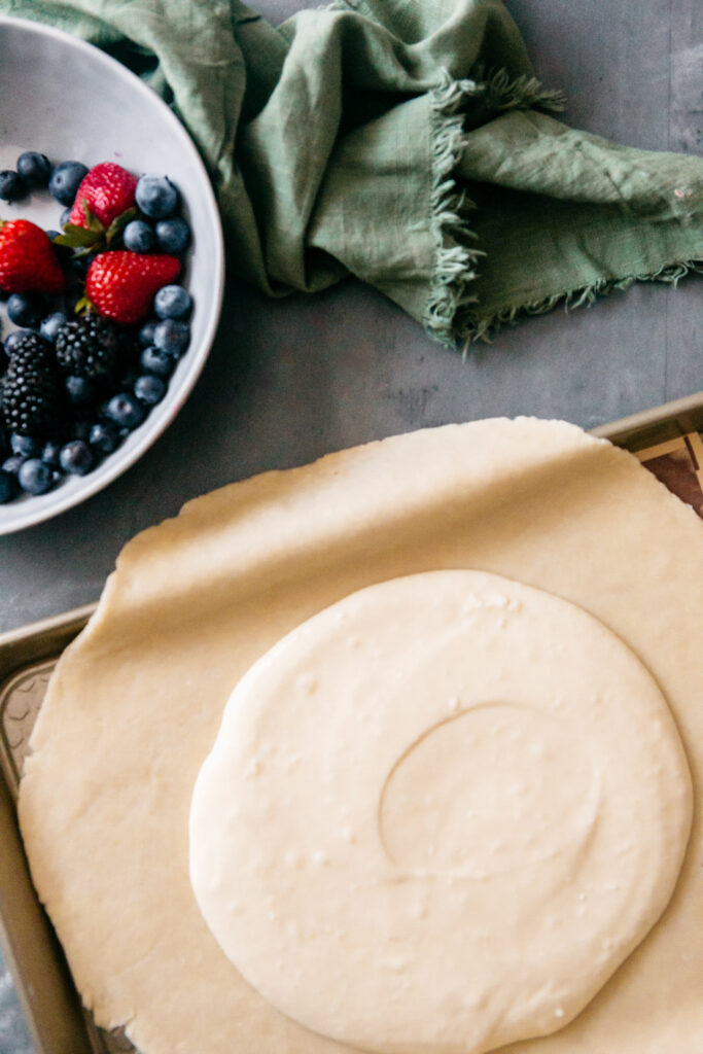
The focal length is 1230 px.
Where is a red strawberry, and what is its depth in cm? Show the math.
Location: (128, 282)
Edges: (88, 297), (179, 262)
Size in pixels = √((179 - 88)² + (297 - 262)²) = 97 px
Real size ≈ 3.7 cm
Depth = focal length × real size / size in pixels = 1230 × 3.7 / 97 = 46.9 cm
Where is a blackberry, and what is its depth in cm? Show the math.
Location: (88, 347)
Edges: (59, 329), (114, 364)
Size in pixels = √((114 - 59)² + (364 - 329)²) = 65 px
Real size ≈ 2.4 cm
Depth = focal length × real size / size in pixels = 1230 × 2.4 / 65 = 45.4 cm
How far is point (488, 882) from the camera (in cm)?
45.7
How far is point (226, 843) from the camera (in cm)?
45.5
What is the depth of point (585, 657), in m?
0.464
